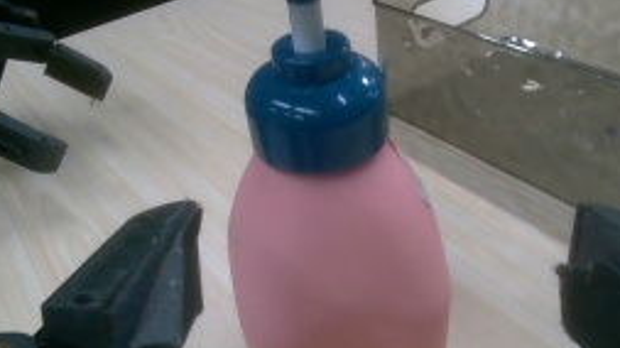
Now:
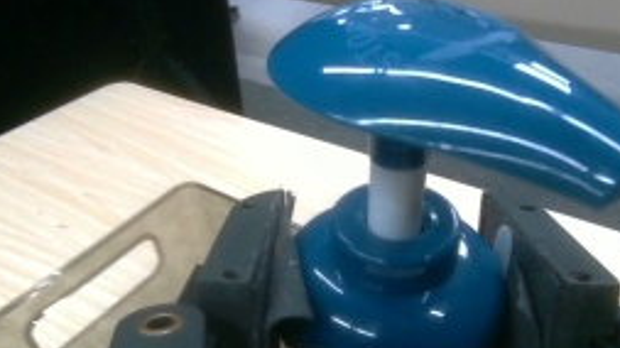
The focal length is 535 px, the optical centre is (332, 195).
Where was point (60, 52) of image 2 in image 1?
out of view
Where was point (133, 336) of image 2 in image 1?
on the gripper
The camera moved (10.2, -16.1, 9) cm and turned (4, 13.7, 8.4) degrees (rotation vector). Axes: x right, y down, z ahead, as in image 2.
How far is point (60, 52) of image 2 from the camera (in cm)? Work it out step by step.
Match in image 1: out of view, so can't triangulate
Depth by eye ≈ 124.9 cm
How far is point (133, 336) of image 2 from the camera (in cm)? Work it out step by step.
Match in image 1: it moves with the camera, so can't triangulate
Depth by eye ≈ 6.1 cm
